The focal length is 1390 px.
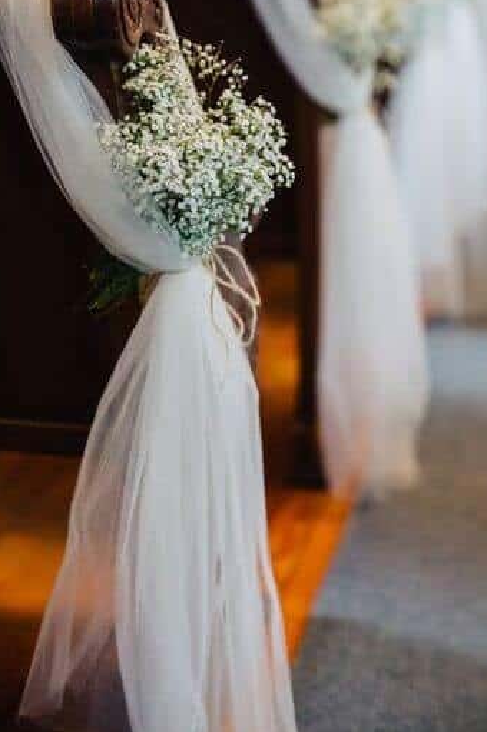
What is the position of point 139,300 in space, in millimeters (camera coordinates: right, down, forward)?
(-141, -89, 1881)

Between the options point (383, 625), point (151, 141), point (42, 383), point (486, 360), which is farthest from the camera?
point (486, 360)

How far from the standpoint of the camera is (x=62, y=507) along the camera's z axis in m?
2.37

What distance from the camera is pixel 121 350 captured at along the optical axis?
6.39 ft

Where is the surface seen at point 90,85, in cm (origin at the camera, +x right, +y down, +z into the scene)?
(-19, -34, 168)

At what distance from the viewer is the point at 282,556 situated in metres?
2.75

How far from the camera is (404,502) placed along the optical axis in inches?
117

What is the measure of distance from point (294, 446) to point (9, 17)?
1.58m

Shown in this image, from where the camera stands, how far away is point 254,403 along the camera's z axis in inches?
75.9

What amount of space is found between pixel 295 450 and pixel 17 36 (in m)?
1.55

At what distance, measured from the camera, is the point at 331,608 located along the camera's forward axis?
2.55 metres

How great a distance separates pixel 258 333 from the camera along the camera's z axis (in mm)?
2068

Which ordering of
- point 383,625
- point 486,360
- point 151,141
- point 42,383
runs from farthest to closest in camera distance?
1. point 486,360
2. point 383,625
3. point 42,383
4. point 151,141

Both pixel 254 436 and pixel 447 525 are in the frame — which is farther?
pixel 447 525

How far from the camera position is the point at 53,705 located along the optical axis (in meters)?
1.93

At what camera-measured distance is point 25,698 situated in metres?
1.94

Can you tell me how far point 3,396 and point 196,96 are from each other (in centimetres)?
61

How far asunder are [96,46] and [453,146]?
9.57 feet

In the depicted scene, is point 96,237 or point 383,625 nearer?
point 96,237

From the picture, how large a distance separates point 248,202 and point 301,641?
3.25 ft

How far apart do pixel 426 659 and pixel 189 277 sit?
0.93 meters

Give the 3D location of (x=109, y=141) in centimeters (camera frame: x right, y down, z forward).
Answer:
(-16, -27, 168)

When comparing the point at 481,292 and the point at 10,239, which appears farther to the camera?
the point at 481,292
